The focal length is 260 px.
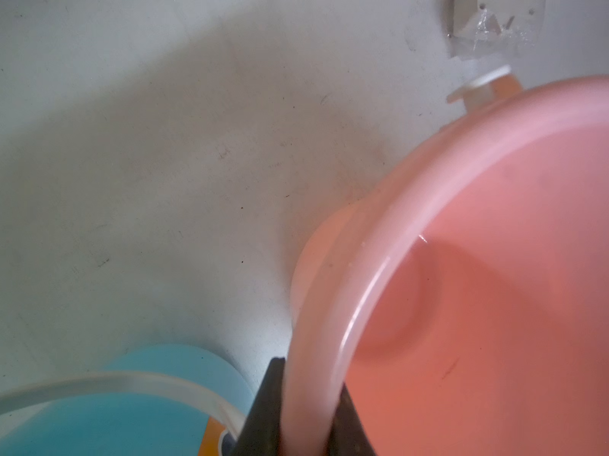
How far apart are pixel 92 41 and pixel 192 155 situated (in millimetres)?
128

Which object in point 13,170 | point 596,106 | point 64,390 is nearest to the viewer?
point 596,106

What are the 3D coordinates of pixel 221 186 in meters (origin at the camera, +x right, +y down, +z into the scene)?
(-0.080, -0.038, 0.245)

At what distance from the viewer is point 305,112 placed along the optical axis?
0.254m

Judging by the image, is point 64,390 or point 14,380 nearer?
point 64,390

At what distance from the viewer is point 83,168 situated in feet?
0.757

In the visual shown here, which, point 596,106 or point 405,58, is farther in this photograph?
point 405,58

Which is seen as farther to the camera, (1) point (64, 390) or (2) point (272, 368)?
(1) point (64, 390)

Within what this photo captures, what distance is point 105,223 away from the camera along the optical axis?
234mm

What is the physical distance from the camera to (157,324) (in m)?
0.241

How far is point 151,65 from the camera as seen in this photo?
0.235m

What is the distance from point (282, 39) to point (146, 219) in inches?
8.24

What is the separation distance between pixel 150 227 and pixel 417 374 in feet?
0.812

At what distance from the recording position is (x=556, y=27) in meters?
0.281

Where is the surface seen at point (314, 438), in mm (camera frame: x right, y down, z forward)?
(3, 50, 64)

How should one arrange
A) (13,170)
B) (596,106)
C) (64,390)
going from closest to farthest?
1. (596,106)
2. (64,390)
3. (13,170)

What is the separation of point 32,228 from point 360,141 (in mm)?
314

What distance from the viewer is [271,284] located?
25.3 centimetres

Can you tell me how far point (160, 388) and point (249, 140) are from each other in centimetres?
19.7

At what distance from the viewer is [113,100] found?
23.2cm

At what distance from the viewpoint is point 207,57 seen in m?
0.241

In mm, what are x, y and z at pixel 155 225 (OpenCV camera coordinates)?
(-140, -2, 239)

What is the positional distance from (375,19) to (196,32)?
178mm
